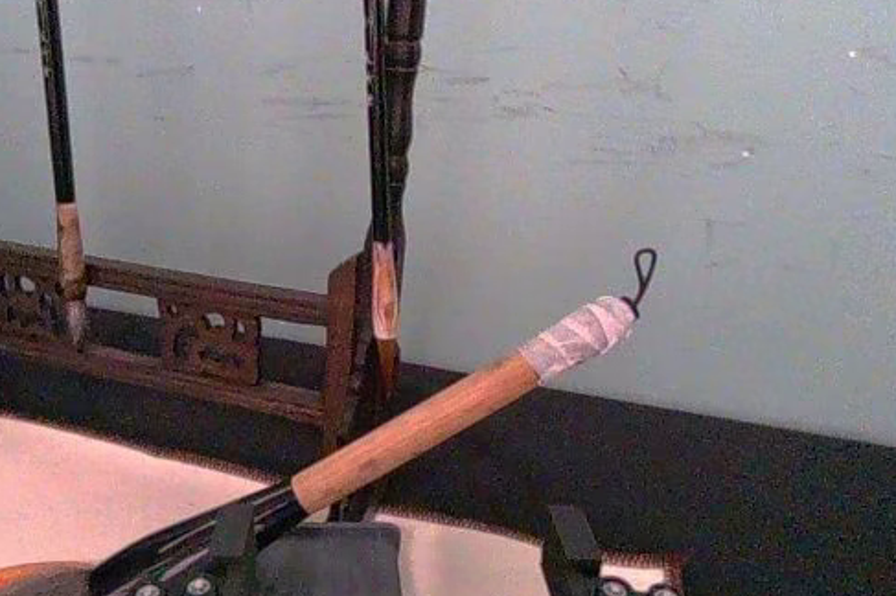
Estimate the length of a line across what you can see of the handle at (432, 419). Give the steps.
Real size ≈ 11.6 cm
Opposite edges: (297, 494), (632, 309)
Size in pixels = √((632 - 297)² + (494 - 309)²) = 383 px
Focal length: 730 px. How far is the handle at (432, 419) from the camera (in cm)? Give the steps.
Distance from the camera = focal length × real size / size in pixels = 730 × 11.6 / 383 = 22.1 cm
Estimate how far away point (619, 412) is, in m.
0.42
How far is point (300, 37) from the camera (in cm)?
42.4
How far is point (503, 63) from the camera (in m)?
0.40
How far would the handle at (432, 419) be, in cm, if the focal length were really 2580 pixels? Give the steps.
Distance from the camera = focal length × real size / size in pixels = 2580 × 11.6 / 383 = 78.1 cm
